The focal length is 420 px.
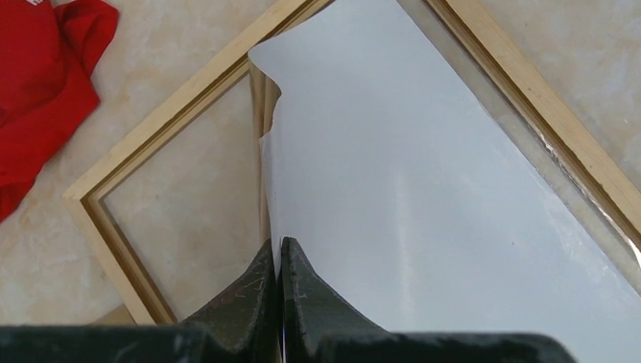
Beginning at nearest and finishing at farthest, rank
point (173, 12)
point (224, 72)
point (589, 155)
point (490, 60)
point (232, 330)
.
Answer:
point (232, 330), point (589, 155), point (490, 60), point (224, 72), point (173, 12)

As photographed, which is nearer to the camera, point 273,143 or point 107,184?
point 273,143

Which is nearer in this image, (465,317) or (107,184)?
(465,317)

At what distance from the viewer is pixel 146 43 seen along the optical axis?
0.336 meters

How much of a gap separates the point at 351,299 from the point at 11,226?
0.318m

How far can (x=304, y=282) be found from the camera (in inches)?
3.93

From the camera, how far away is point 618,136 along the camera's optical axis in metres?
0.271

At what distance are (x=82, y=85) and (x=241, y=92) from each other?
5.37 inches

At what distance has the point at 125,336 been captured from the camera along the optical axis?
32 mm

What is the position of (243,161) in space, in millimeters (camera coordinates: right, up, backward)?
(-60, 15, -318)

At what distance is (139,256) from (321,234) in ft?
0.518

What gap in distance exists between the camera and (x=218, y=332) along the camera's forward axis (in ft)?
0.227

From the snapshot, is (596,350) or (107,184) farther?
(107,184)

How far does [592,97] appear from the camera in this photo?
27.4 centimetres

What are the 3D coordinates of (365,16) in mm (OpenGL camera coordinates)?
(31, 116, -296)

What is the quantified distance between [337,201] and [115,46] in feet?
0.754

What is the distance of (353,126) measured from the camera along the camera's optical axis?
0.295 m

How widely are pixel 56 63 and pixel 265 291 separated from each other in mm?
305

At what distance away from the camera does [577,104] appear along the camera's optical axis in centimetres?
27.5

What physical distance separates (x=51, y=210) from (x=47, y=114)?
0.089 m

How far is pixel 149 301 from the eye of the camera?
324 millimetres

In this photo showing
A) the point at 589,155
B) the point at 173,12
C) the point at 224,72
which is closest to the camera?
the point at 589,155

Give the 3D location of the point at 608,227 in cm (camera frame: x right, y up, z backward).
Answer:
(17.9, -2.9, -26.8)
